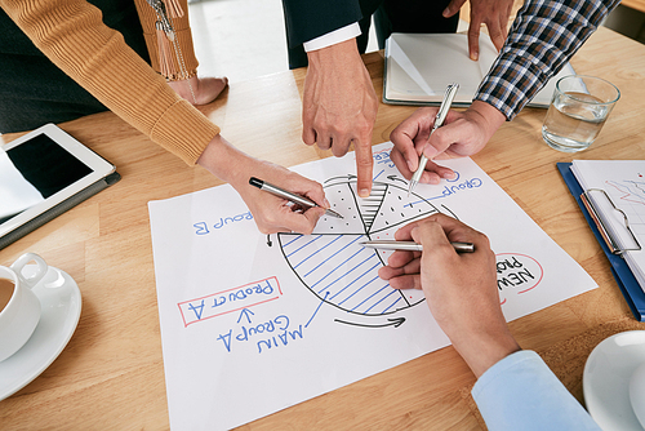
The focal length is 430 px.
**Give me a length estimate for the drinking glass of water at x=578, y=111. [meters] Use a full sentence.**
The physical length of the drinking glass of water at x=578, y=111 comes to roughly 0.108 m.

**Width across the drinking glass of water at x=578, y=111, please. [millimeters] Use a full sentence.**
The drinking glass of water at x=578, y=111 is approximately 74 mm in width.

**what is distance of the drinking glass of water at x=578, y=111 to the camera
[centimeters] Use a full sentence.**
The distance from the camera to the drinking glass of water at x=578, y=111 is 54.0 cm.

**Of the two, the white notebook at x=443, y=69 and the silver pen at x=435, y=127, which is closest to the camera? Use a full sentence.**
Of the silver pen at x=435, y=127 and the white notebook at x=443, y=69, the one nearer the lens is the silver pen.

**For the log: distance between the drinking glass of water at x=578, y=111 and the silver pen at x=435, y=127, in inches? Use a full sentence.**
The actual distance between the drinking glass of water at x=578, y=111 and the silver pen at x=435, y=127 is close to 7.3 in.

